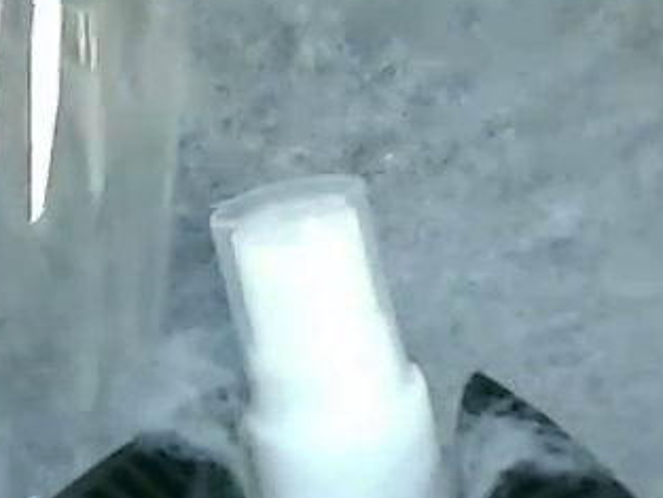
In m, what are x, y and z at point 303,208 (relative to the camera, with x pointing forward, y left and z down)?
(0.109, 0.003, -0.005)

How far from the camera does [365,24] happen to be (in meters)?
0.123

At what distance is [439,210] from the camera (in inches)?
5.05

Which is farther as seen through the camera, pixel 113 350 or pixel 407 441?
pixel 113 350

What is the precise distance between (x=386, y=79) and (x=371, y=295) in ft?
0.102

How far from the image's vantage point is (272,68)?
4.93 inches

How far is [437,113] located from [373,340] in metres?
0.033

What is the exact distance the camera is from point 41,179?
0.430ft

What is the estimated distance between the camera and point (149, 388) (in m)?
0.137

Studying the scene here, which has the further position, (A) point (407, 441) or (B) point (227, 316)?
(B) point (227, 316)

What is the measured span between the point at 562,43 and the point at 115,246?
0.213 ft

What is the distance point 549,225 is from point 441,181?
15 millimetres

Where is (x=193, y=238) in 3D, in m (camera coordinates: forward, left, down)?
(0.131, 0.019, -0.001)

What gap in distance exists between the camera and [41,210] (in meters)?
0.132

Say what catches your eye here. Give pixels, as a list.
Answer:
- open clear bottle (3, 191)

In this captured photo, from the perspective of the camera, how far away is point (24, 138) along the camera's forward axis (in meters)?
0.130

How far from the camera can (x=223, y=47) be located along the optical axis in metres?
0.125
